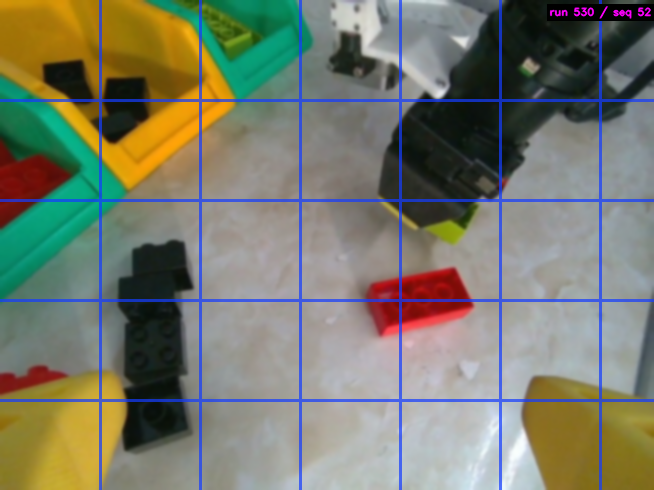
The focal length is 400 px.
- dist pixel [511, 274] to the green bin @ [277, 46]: 28.5cm.
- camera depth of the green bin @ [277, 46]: 36.8cm.
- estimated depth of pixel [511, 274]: 31.1cm.
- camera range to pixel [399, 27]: 22.9cm.
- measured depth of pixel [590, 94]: 19.3cm.
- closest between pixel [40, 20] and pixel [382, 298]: Pixel [382, 298].
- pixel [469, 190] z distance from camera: 22.4cm.
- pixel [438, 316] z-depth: 26.5cm.
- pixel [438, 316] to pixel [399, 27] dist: 17.9cm.
